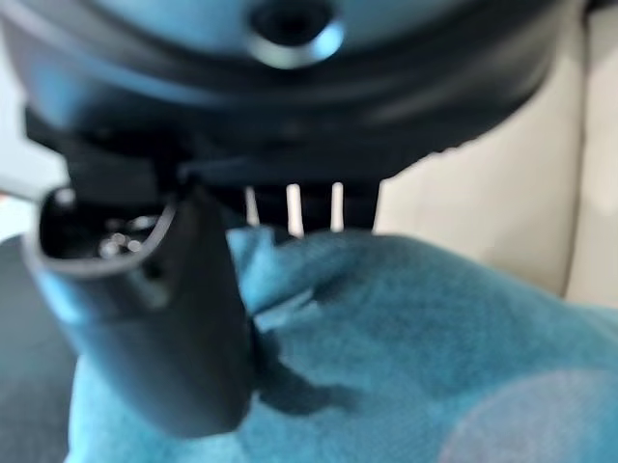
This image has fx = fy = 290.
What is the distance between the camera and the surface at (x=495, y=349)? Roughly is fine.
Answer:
The depth is 11 cm.
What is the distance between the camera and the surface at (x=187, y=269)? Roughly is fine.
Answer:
The depth is 7 cm.
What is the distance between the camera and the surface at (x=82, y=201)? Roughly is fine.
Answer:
The depth is 7 cm.
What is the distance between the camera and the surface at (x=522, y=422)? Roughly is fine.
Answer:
The depth is 10 cm.
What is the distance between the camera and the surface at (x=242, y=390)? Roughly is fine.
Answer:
The depth is 10 cm.
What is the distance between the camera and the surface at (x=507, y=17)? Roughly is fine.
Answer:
The depth is 4 cm.
